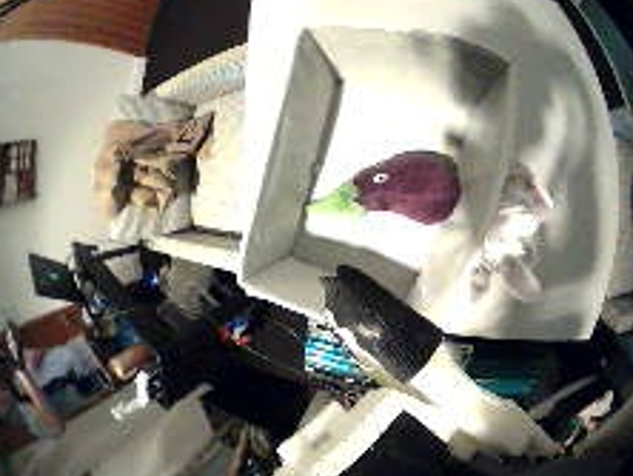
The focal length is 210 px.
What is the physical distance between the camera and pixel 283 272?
322 mm

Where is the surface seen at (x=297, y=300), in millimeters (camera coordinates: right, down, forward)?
(-22, 76, 255)

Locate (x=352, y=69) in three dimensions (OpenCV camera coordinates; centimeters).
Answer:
(5.8, -24.6, 26.9)

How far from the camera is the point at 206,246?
0.73 m

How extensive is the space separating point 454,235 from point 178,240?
3.056 feet

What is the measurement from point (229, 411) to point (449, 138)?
5.305 ft

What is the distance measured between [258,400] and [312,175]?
1.51m

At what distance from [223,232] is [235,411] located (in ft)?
3.72

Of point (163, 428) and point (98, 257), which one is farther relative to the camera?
point (163, 428)

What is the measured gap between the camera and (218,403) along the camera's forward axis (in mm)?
1080

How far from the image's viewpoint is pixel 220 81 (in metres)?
0.67

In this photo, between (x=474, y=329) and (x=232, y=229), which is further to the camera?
(x=232, y=229)

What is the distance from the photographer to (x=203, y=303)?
109.3 centimetres

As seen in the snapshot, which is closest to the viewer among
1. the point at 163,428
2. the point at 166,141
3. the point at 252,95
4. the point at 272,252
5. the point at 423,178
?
the point at 423,178

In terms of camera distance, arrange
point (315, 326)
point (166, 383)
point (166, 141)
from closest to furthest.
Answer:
point (315, 326), point (166, 383), point (166, 141)

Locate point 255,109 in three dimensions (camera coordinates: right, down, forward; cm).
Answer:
(-11.5, -25.8, 38.2)

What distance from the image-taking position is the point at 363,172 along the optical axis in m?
0.31

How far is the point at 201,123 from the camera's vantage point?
0.76 meters

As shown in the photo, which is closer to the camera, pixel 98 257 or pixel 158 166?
pixel 158 166

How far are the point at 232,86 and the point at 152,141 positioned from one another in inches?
15.37

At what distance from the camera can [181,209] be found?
0.88 meters

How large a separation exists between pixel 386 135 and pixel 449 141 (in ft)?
0.32

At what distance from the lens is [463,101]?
0.793 ft
